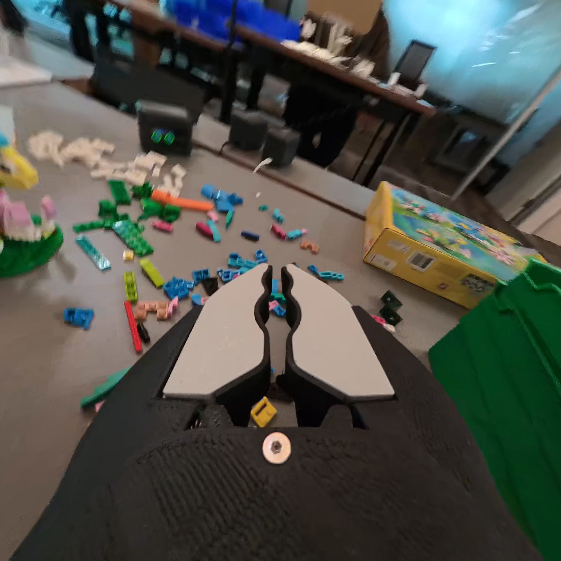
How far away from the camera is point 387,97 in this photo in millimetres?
1264

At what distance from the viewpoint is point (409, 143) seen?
3245mm

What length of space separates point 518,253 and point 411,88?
1.628 metres

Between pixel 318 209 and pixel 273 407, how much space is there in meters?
0.342

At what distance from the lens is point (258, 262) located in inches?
10.99

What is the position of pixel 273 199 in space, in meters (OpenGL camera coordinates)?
(-0.011, 0.135, -0.399)

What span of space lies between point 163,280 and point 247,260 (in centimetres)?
9.5

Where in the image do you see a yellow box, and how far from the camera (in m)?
(426,243), 0.313 m

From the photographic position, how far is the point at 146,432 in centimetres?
5.6

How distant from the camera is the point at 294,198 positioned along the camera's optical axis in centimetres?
42.4

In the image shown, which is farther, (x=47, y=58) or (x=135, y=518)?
(x=47, y=58)

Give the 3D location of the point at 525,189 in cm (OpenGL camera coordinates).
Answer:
(345.3, 128.9, -338.9)

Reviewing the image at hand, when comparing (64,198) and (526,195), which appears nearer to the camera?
(64,198)

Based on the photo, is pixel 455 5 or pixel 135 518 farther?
pixel 455 5

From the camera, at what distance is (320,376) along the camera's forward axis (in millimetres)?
69

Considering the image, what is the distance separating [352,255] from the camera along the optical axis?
0.358 meters

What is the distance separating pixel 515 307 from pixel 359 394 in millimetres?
200

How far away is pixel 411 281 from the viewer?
34.8cm
